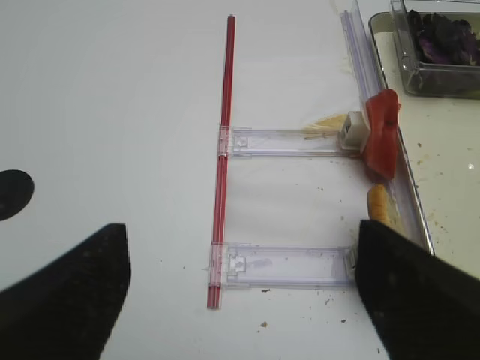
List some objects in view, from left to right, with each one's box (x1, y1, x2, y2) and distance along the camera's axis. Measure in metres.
- black round disc: [0, 170, 34, 221]; 0.383 m
- red rod: [207, 15, 236, 309]; 0.317 m
- clear plastic strip: [210, 243, 355, 290]; 0.333 m
- clear plastic strip: [218, 127, 359, 158]; 0.411 m
- clear plastic strip: [340, 2, 382, 105]; 0.463 m
- red pepper piece: [362, 89, 400, 180]; 0.355 m
- beige tray: [370, 13, 480, 277]; 0.408 m
- clear plastic container: [391, 0, 480, 99]; 0.428 m
- purple leafy vegetable: [408, 10, 480, 65]; 0.462 m

